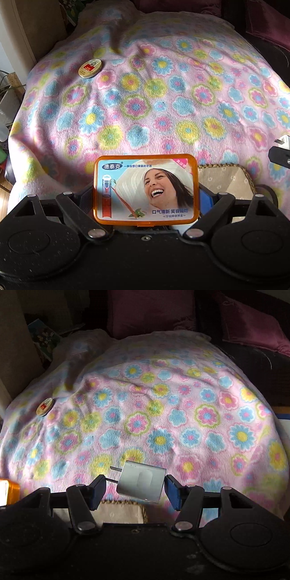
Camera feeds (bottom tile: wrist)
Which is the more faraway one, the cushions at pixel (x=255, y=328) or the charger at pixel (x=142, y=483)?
cushions
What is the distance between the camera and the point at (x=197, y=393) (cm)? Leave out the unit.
44.3
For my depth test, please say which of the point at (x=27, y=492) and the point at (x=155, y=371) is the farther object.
point at (x=155, y=371)
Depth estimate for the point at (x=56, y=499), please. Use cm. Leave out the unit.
8.1
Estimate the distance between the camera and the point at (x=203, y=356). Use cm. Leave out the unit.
62.0
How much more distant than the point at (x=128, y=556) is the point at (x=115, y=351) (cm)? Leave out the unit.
69.6
